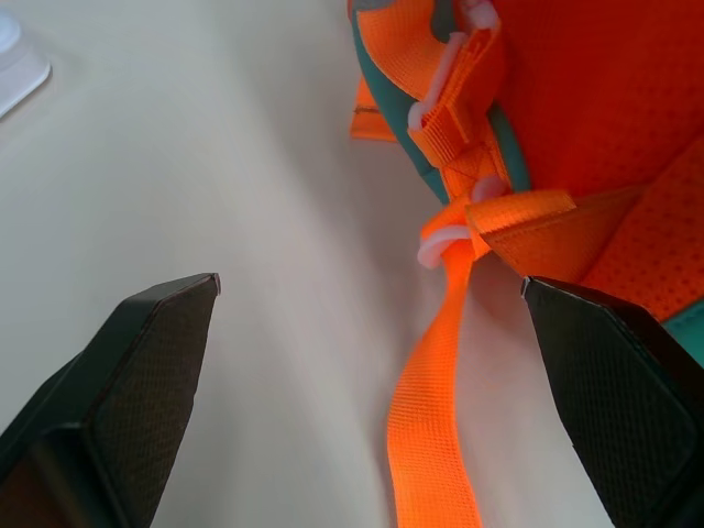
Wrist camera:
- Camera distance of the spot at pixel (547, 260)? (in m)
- The spot at pixel (547, 260) sits 0.107 meters from the camera.
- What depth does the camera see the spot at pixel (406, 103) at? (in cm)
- The distance between the lens and the spot at pixel (406, 103) is 13.6 centimeters.
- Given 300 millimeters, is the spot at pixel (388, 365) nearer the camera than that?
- yes
